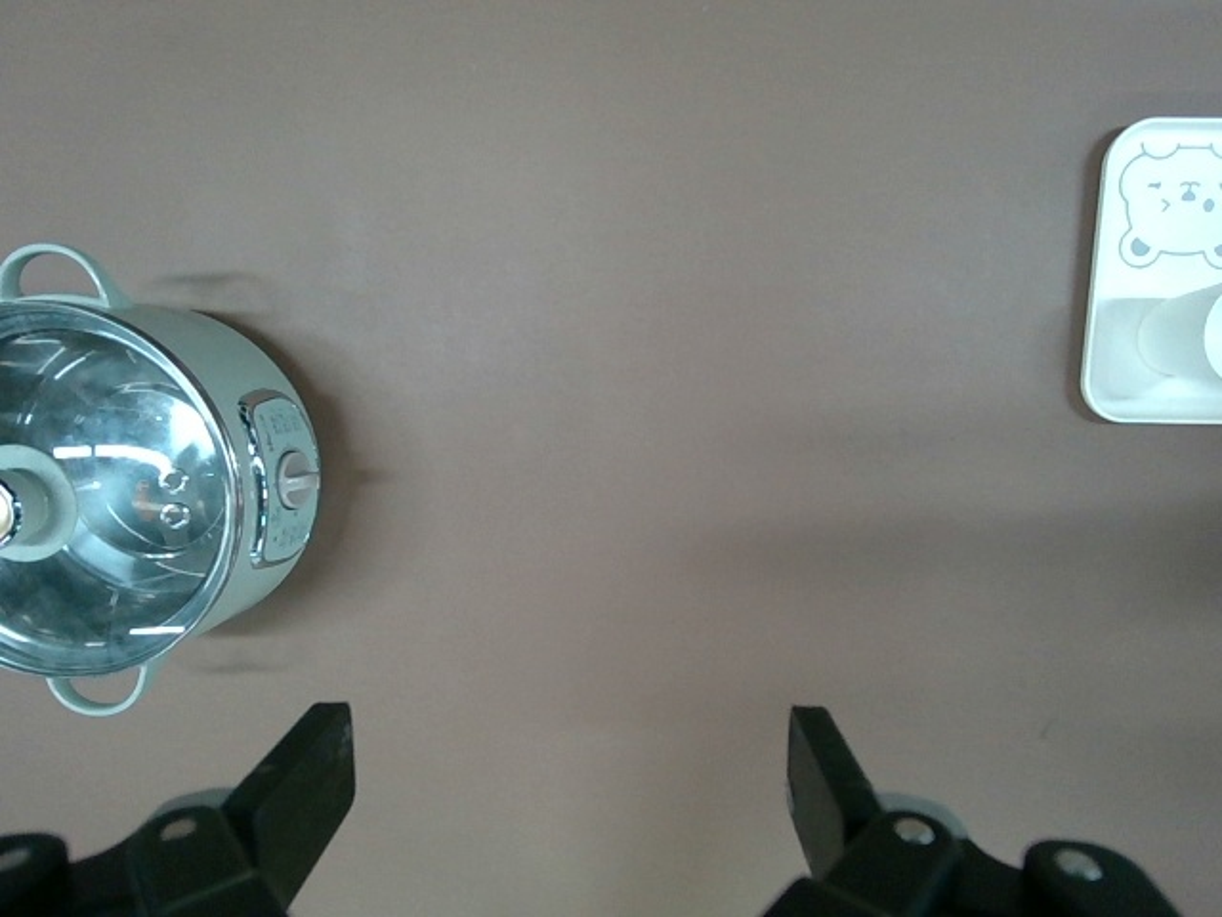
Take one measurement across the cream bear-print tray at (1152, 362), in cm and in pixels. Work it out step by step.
Physical span ≈ 22.2 cm
Edges: (1152, 119), (1152, 421)
Apparent span = 421 − 119 = 302 px
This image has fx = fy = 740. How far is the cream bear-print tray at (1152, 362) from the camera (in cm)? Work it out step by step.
Distance = focal length × physical span / apparent span = 740 × 22.2 / 302 = 54.4 cm
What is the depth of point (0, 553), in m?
0.427
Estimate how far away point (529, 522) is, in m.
0.597
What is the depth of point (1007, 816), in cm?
61.7
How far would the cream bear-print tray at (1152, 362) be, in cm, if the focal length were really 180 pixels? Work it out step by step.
Distance = focal length × physical span / apparent span = 180 × 22.2 / 302 = 13.2 cm
